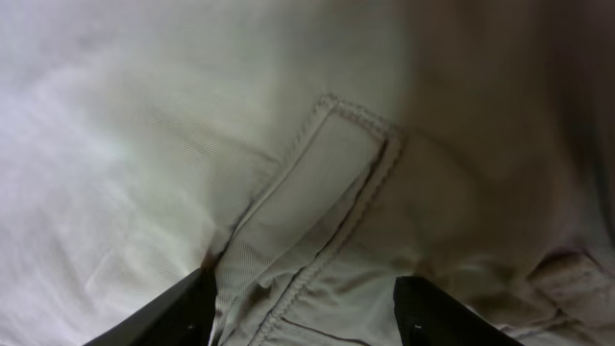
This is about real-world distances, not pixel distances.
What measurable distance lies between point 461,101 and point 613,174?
0.041m

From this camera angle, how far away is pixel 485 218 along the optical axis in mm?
84

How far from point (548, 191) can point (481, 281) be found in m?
0.030

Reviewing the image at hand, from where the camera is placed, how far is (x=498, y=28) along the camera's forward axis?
69 millimetres

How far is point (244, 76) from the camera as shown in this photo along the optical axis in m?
0.083

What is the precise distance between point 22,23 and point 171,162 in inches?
2.33

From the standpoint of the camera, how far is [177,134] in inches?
3.68

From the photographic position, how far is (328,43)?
0.076 metres

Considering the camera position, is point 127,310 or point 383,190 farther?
point 127,310

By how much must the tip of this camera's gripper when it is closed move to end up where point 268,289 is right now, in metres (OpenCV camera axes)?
(-0.011, 0.003, 0.004)

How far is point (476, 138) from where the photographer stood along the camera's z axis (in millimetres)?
78

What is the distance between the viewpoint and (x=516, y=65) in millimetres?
71

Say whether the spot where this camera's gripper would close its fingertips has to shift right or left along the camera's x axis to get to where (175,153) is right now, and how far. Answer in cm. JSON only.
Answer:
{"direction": "left", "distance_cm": 4.0}

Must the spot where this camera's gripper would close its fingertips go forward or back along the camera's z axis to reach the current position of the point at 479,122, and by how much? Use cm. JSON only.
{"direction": "back", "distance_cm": 1.8}

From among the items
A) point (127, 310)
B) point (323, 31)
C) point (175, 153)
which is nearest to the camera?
point (323, 31)

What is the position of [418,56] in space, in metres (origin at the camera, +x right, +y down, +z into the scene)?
(0.027, -0.027, 0.073)

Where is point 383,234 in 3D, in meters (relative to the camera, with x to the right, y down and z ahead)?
(0.022, 0.018, 0.088)

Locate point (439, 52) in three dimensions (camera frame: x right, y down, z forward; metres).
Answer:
(0.032, -0.028, 0.073)

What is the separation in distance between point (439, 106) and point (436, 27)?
18mm

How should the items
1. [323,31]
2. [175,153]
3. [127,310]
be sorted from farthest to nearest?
[127,310], [175,153], [323,31]

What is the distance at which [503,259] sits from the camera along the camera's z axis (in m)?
0.086

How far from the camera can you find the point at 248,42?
8.0cm

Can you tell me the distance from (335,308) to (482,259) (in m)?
0.046

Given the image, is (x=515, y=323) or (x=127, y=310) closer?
(x=515, y=323)

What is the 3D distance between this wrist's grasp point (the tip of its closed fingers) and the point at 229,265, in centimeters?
2.5

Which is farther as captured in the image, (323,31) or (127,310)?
(127,310)

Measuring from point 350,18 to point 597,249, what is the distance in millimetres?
88
